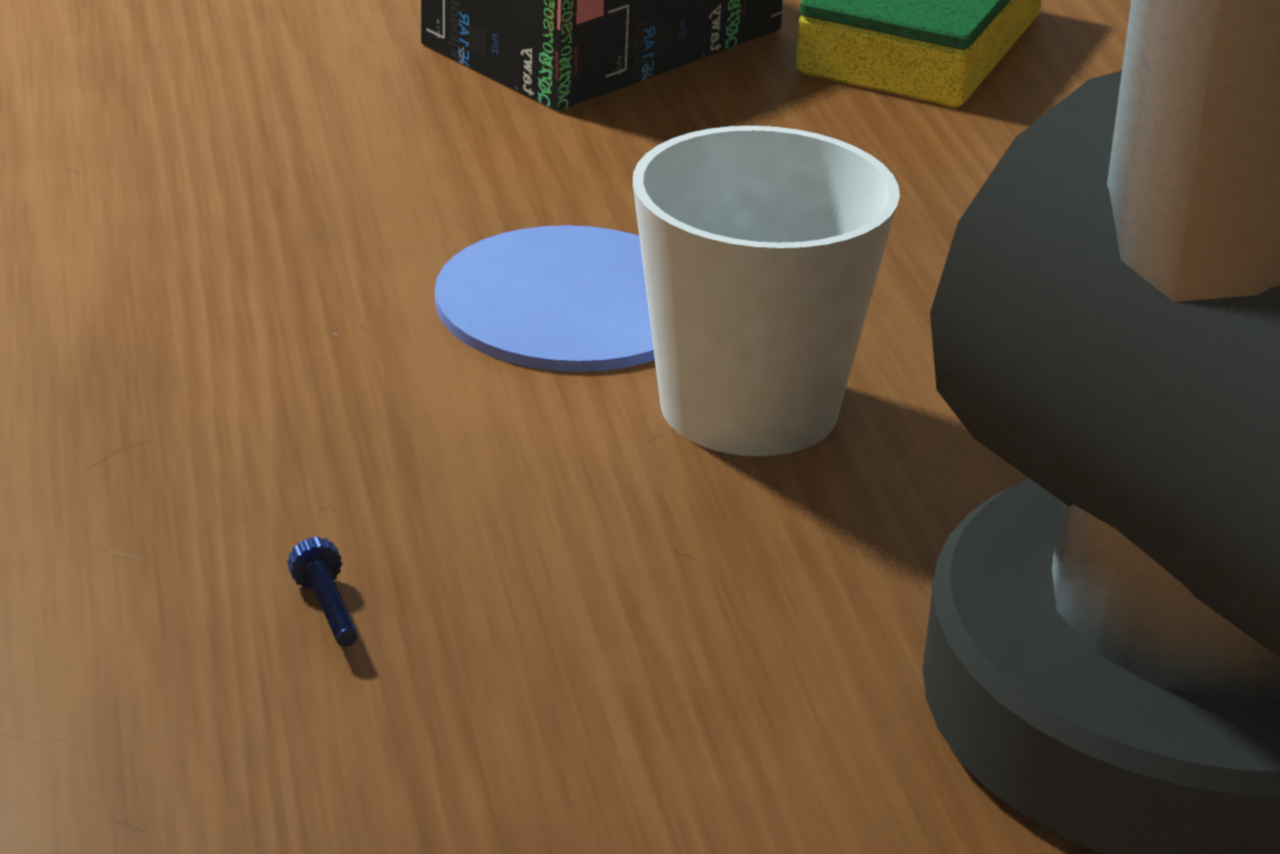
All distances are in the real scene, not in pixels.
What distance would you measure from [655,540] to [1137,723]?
169 millimetres

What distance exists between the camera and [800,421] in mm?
775

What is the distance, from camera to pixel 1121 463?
1.964 ft

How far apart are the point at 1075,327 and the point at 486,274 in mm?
298

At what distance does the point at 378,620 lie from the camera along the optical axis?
702 mm

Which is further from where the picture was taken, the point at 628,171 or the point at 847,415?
the point at 628,171

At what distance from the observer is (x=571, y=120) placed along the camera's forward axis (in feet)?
3.181

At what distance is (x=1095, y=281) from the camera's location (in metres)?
0.601

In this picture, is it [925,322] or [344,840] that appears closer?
[344,840]

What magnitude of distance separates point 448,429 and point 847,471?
0.396 feet

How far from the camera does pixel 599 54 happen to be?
97.7 cm

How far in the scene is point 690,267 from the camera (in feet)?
2.434

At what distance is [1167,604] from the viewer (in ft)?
2.043

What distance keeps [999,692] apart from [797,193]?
0.216 m

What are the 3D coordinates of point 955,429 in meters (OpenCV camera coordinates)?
(0.097, 0.001, 0.797)

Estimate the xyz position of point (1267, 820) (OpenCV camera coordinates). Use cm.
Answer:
(14.7, 9.2, 61.1)

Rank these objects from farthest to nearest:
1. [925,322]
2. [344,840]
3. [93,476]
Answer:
[925,322] → [93,476] → [344,840]
